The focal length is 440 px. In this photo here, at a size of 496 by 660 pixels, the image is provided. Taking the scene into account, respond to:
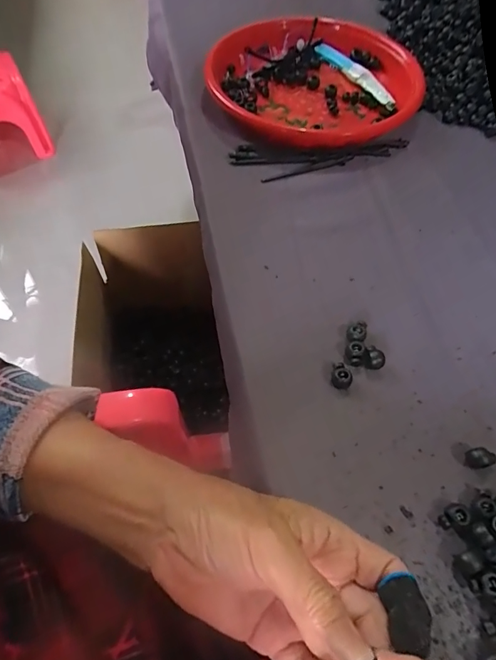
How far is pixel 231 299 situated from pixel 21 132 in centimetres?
111.4

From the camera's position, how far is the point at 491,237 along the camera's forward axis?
0.450 m

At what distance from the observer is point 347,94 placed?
1.797ft

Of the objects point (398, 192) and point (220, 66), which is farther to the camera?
point (220, 66)

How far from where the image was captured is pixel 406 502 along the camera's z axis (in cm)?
29.6

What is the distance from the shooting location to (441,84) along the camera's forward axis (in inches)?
22.17

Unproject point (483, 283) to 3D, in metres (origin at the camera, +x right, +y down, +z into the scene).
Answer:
(0.217, -0.043, 0.407)

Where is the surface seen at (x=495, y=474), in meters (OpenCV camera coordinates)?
(0.173, 0.101, 0.308)

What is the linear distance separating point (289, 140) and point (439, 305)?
0.242 meters

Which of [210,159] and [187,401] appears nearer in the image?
[210,159]

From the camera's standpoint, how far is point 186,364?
2.688ft

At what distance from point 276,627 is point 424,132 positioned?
1.754ft

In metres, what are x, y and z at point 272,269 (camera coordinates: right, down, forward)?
(0.022, -0.056, 0.404)

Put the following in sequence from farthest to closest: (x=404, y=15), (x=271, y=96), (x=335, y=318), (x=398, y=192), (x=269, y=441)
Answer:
(x=404, y=15) → (x=271, y=96) → (x=398, y=192) → (x=335, y=318) → (x=269, y=441)

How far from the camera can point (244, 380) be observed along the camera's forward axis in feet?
1.205

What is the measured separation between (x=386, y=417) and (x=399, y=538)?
0.082 m

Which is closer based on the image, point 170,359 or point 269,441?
point 269,441

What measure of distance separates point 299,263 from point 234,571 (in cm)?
27.5

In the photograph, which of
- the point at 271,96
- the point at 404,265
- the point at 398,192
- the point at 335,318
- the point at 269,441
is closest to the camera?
the point at 269,441

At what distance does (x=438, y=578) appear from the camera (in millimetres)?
273

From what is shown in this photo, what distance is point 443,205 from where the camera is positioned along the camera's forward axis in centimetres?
46.6

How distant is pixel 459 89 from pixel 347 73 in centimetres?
14.1

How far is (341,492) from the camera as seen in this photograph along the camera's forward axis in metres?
0.298
